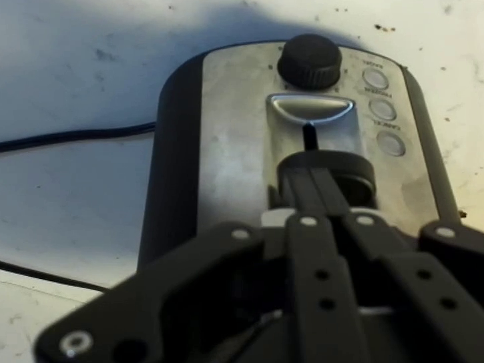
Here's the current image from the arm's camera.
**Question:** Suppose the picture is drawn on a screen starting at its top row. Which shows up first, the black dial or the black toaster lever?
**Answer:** The black dial.

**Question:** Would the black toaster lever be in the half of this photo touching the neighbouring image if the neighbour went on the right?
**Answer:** Yes.

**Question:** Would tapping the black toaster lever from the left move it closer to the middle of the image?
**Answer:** No.

